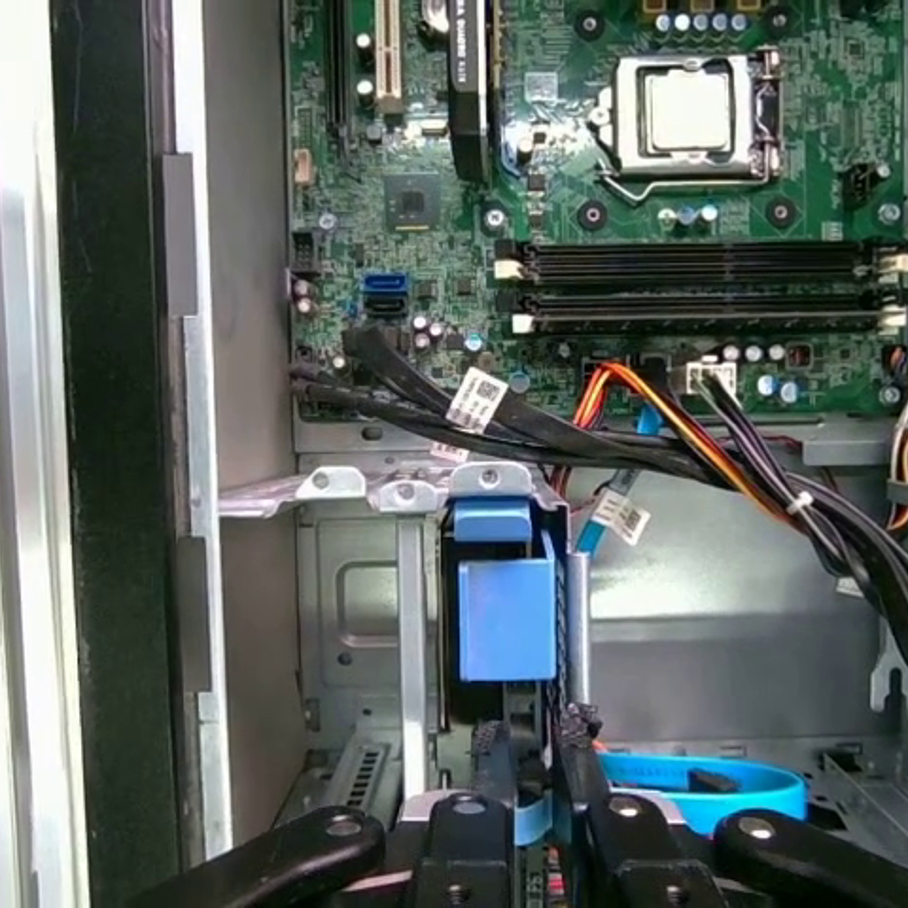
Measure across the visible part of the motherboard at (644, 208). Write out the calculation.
Physical size: about 24.3 cm
Endpoints: (290, 208), (903, 208)
Apparent size = 903 - 290 = 613 px
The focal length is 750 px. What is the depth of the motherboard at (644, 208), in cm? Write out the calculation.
Depth = focal length * physical size / apparent size = 750 * 24.3 / 613 = 29.7 cm
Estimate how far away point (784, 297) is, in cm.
29.0
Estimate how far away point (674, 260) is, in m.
0.291
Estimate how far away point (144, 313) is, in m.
0.142
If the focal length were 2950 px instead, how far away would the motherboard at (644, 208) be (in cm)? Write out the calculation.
Depth = focal length * physical size / apparent size = 2950 * 24.3 / 613 = 116.9 cm
